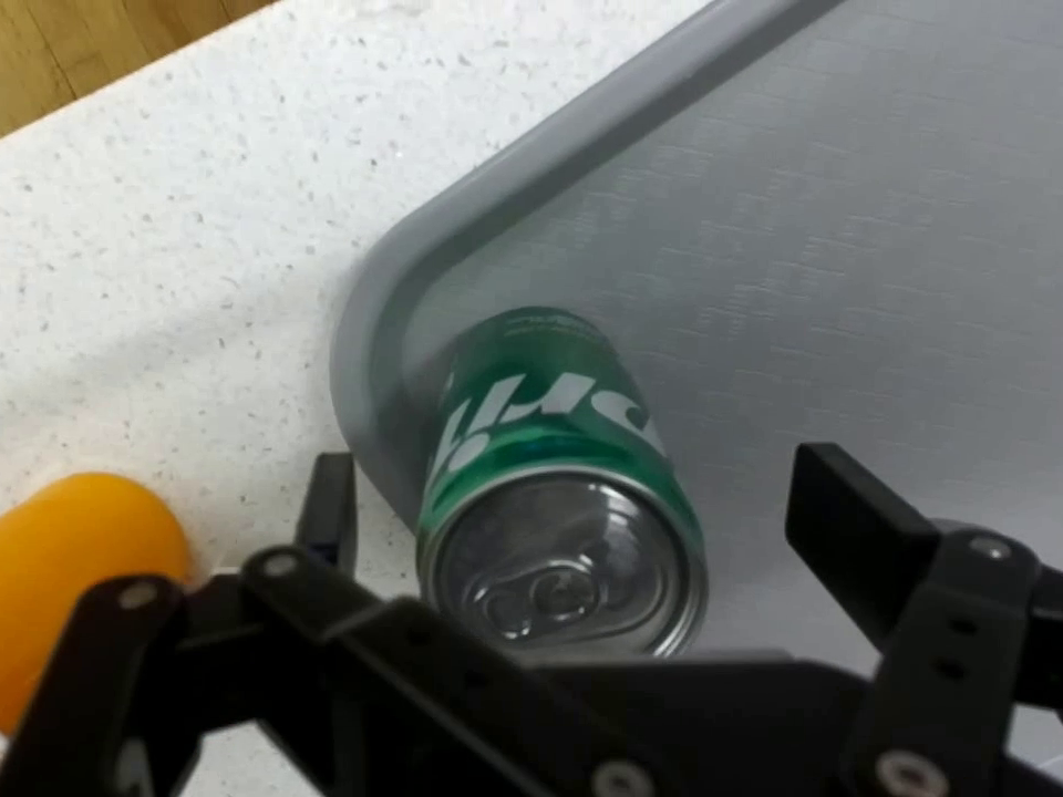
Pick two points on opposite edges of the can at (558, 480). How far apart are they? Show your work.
Physical span ≈ 4.8 cm
Endpoints: (427, 482), (675, 480)
Span in the image = √((675 - 427)² + (482 - 480)²) = 248 px
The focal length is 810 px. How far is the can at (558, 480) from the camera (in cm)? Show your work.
Distance = focal length · physical span / span in the image = 810 · 4.8 / 248 = 15.7 cm
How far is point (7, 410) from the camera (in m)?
0.266
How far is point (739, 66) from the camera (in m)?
0.212
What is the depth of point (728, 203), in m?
0.227
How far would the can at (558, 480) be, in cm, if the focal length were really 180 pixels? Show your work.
Distance = focal length · physical span / span in the image = 180 · 4.8 / 248 = 3.5 cm
